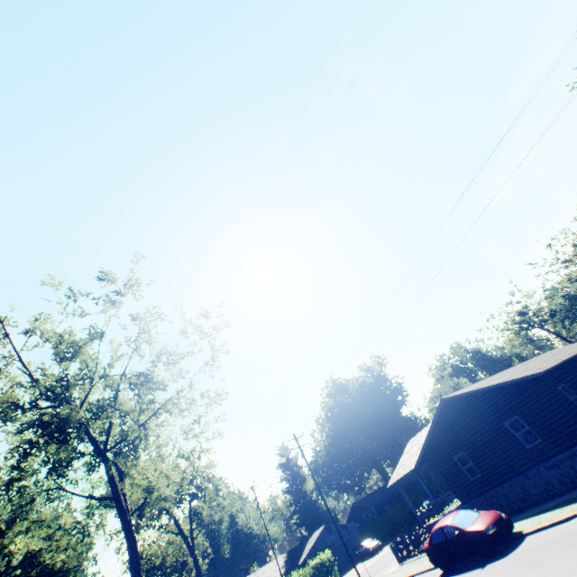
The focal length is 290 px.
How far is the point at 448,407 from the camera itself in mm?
21203

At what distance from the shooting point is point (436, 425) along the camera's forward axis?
867 inches

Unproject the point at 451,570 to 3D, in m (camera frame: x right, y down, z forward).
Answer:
(7.98, 13.82, 14.15)

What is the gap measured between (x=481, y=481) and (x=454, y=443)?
2547 millimetres

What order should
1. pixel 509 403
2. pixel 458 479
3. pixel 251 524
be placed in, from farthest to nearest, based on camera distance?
1. pixel 251 524
2. pixel 458 479
3. pixel 509 403

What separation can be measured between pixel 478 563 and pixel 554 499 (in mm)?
4908

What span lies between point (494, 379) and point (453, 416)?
4.16 meters

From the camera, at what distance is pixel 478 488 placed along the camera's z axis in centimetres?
1970

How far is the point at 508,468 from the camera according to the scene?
18109mm

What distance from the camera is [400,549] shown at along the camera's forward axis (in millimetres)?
22109

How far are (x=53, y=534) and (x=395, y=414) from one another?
213 ft

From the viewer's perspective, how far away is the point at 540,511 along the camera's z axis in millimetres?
13523

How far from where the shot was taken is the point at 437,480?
4597 centimetres

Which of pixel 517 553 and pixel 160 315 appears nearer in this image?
pixel 517 553

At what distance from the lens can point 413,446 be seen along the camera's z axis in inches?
1073

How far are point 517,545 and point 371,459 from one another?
2425 inches

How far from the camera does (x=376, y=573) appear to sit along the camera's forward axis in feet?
81.6

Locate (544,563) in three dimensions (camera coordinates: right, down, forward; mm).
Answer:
(8245, 8824, 9273)

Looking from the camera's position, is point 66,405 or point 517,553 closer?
point 517,553

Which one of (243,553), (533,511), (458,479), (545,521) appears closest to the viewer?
(545,521)

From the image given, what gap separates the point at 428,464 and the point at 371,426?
41.7 ft

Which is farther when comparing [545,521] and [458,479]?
[458,479]

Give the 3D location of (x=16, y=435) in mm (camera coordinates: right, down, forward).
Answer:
(-16415, 8847, 17422)
